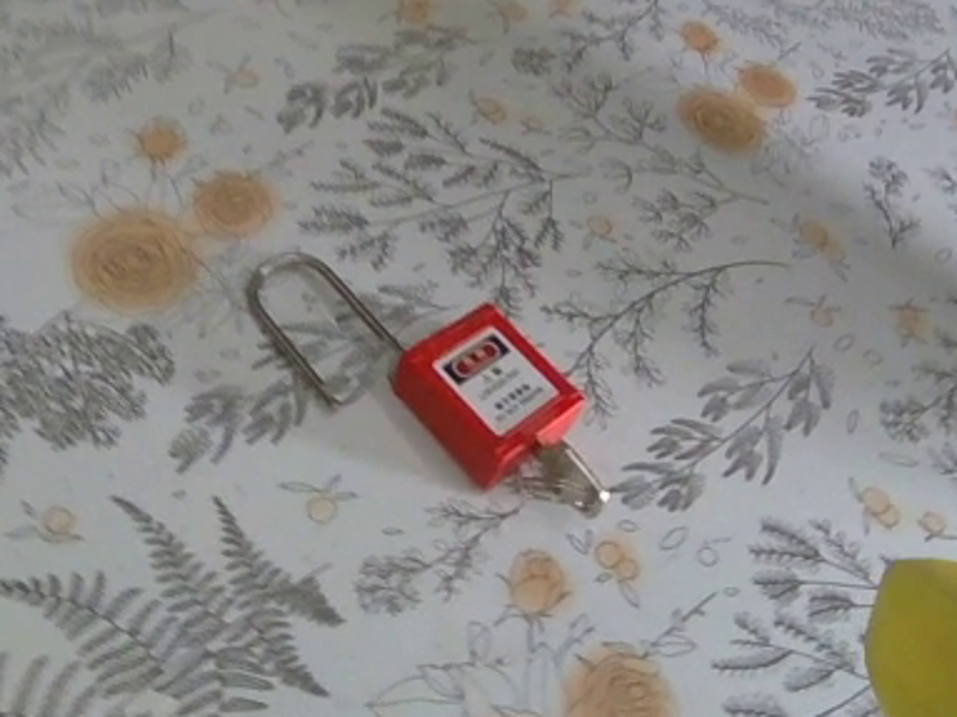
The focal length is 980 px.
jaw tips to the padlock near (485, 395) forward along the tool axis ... 7 in.
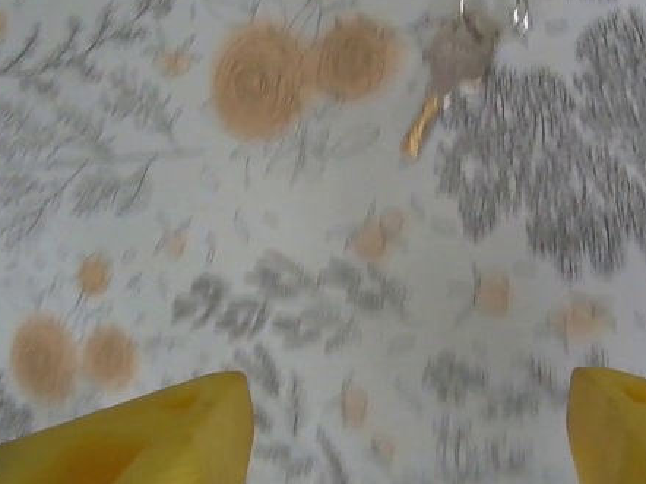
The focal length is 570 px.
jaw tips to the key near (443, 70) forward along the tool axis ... 5 in.
